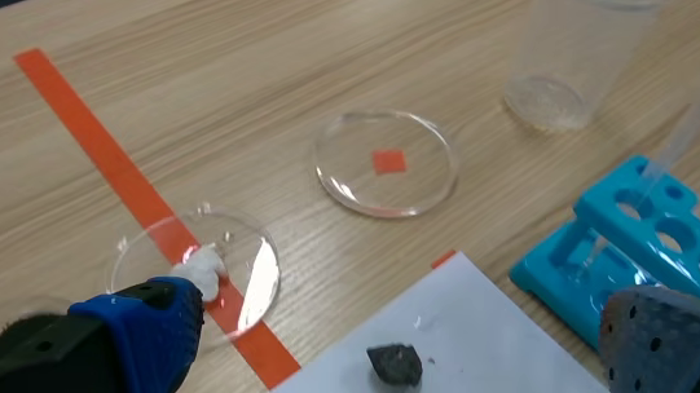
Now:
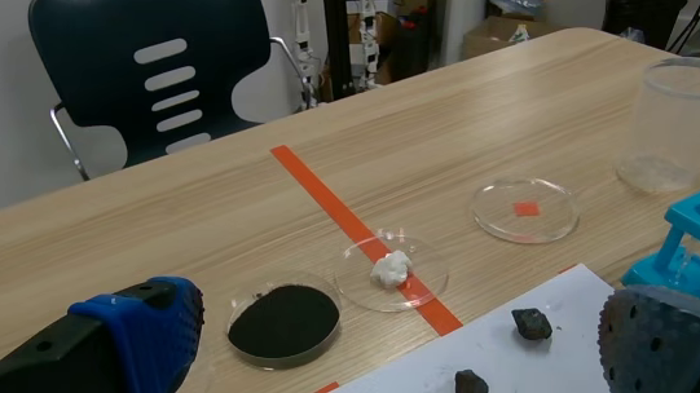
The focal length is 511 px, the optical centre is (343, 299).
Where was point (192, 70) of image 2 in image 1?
out of view
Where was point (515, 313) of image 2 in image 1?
[372, 354]
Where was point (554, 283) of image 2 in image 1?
[425, 285]
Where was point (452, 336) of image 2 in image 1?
[285, 388]
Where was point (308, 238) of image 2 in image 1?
[72, 222]
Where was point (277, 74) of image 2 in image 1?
out of view
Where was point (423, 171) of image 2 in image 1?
[249, 97]
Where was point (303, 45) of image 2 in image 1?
out of view
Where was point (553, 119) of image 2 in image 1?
[424, 13]
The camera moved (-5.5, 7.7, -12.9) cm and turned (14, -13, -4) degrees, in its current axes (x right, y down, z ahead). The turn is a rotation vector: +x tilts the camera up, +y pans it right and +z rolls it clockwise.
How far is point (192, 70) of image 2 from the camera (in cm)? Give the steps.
Same point in image 1: out of view, so can't triangulate
Depth by eye ≈ 109.3 cm
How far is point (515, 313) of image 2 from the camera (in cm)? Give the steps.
Same point in image 1: (372, 354)
Lens distortion: small
With the camera's turn undone = (372, 354) rotated by (-14, 13, 4) degrees = (489, 498)
Disparity in y = 498 - 313 = 185 px
Pixels from centre = 498 - 299 = 199 px
Depth = (focal length × move down - pixels from centre × move ahead) / disparity = (511 × 7.7 - 199 × (-12.9)) / 185 = (3934.7 - (-2567.1)) / 185 = 6501.8 / 185 = 35.1 cm
